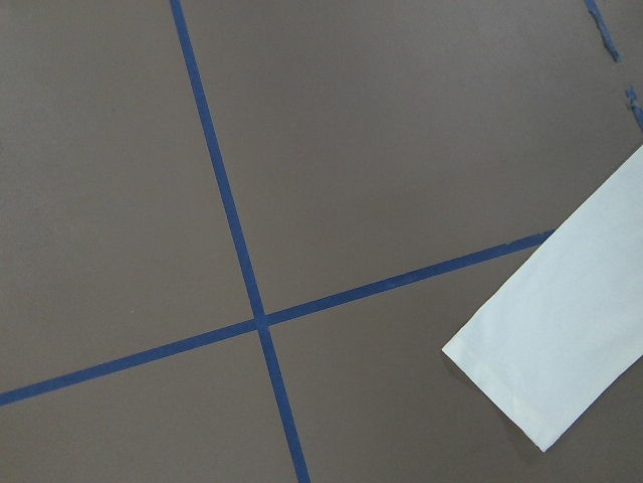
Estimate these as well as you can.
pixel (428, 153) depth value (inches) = 17
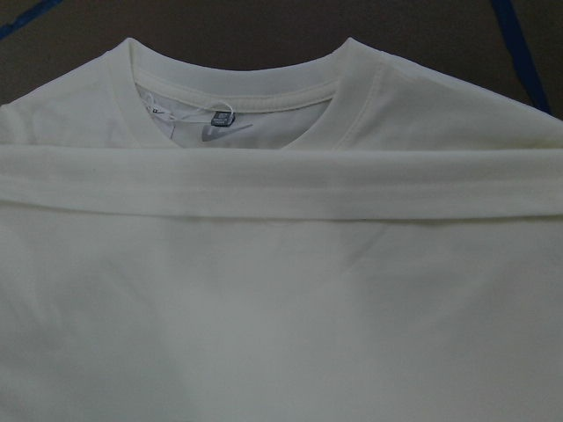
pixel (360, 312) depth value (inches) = 10
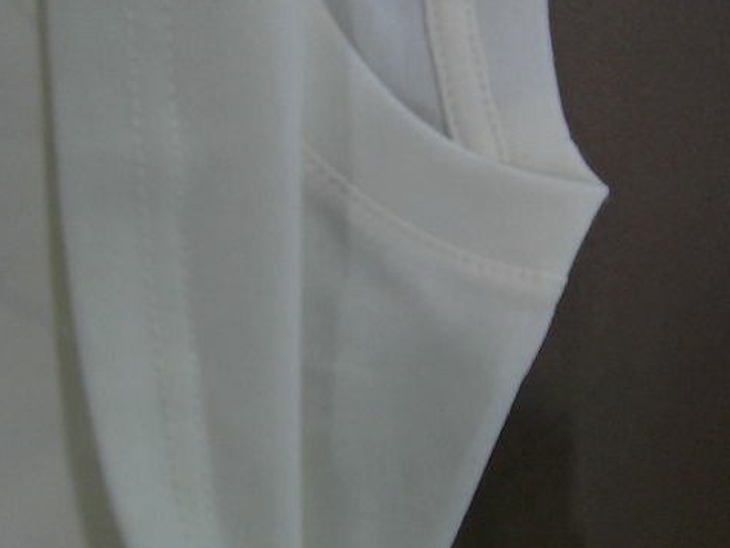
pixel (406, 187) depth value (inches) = 6
